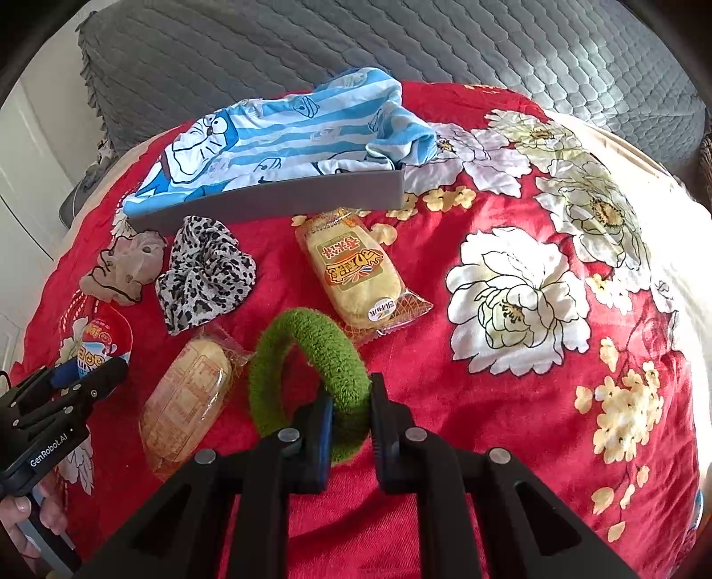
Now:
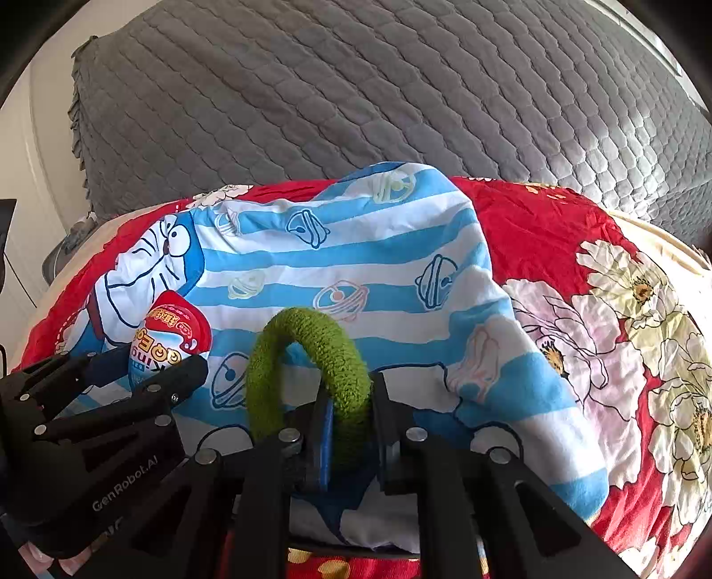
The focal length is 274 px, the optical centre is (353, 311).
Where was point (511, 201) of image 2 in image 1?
[446, 90]
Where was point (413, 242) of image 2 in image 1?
[367, 107]
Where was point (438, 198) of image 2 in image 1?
[380, 83]
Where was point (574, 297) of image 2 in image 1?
[474, 130]
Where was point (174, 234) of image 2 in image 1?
[216, 122]
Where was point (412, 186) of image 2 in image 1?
[365, 78]
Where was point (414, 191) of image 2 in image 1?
[366, 80]
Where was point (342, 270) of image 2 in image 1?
[327, 124]
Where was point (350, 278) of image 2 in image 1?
[332, 126]
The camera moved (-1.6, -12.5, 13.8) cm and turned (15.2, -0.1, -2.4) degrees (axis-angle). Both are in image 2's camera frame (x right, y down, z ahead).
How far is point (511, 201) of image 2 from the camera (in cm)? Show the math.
Same point in image 1: (446, 90)
Lens distortion: too large to triangulate
Estimated depth ≈ 25.0 cm
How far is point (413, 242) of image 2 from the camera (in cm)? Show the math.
Same point in image 1: (367, 107)
Lens distortion: too large to triangulate
Estimated depth ≈ 19.3 cm
